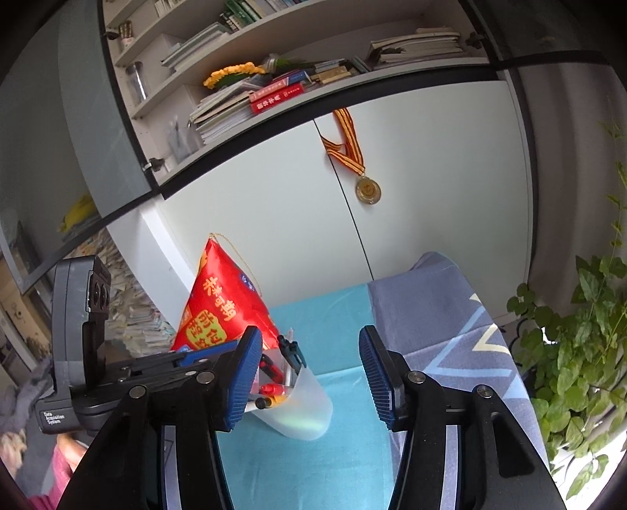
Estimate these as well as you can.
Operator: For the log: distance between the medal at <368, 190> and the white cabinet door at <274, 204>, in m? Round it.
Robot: roughly 0.23 m
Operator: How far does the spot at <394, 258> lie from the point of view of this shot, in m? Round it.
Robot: roughly 0.62 m
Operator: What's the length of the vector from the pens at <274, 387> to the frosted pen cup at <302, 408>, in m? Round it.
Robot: roughly 0.06 m
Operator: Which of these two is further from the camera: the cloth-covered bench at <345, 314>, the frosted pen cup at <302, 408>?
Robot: the cloth-covered bench
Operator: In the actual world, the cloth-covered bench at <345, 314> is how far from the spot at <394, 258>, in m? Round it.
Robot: roughly 0.31 m
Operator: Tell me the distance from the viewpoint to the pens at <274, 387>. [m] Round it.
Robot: roughly 0.17 m
